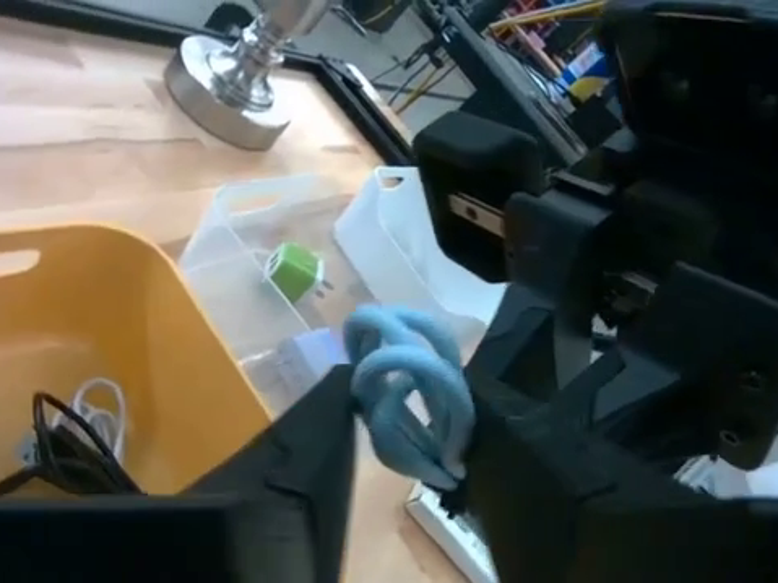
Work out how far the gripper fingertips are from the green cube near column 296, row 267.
12.5 inches
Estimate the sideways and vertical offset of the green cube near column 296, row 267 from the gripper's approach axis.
left 2.4 inches, down 2.6 inches
